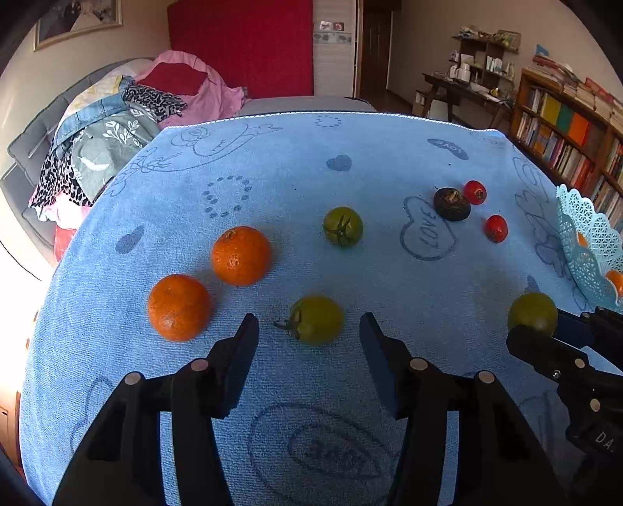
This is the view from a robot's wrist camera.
Can I get the width of the green tomato seen at (342, 225)?
Answer: 1.1 in
Please tell me the depth of the green fruit seen at (316, 320) as seen from the camera.
Answer: 4.5 in
Tell me the distance from the viewpoint to the green tomato seen at (342, 225).
Answer: 6.4 in
